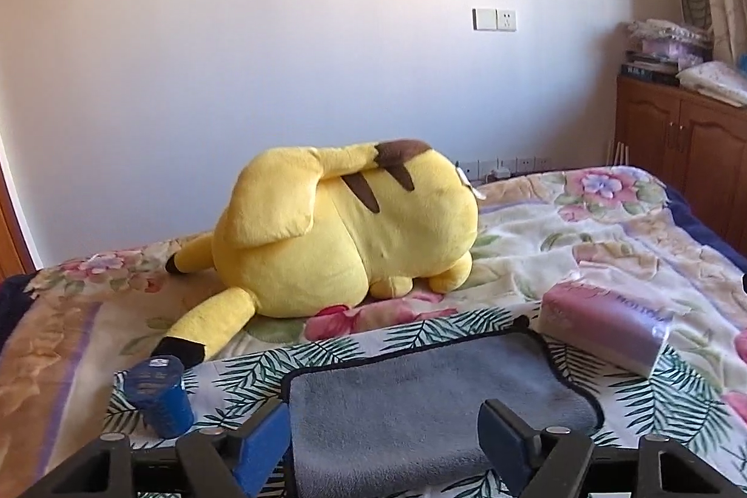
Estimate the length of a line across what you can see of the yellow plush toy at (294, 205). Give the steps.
Physical span ≈ 22.3 cm
Opposite edges: (277, 147), (324, 309)
Span in pixels = √((324 − 277)² + (309 − 147)²) = 169 px
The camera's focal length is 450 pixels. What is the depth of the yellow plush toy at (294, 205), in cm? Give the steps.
Distance from the camera = focal length × physical span / span in pixels = 450 × 22.3 / 169 = 59.4 cm
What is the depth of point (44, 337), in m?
0.53
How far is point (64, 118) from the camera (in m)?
1.18
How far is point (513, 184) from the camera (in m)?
0.91
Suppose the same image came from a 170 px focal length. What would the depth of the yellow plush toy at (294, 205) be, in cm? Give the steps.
Distance from the camera = focal length × physical span / span in pixels = 170 × 22.3 / 169 = 22.4 cm
